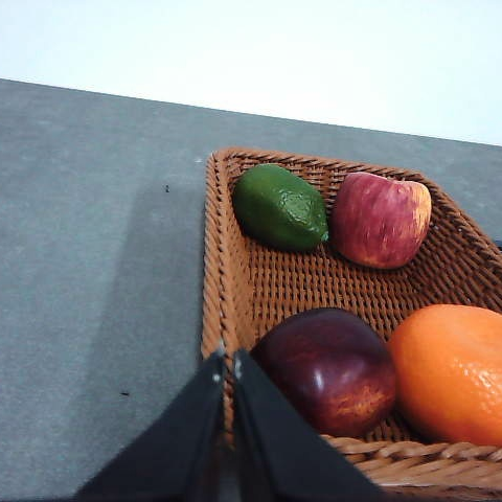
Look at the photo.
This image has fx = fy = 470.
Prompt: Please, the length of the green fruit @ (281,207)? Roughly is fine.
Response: 84 mm

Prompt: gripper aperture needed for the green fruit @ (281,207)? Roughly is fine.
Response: 60 mm

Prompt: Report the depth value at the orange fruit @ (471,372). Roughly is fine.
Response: 212 mm

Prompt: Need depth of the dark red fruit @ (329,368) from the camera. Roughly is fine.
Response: 200 mm

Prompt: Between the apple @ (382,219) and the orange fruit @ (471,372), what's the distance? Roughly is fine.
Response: 145 mm

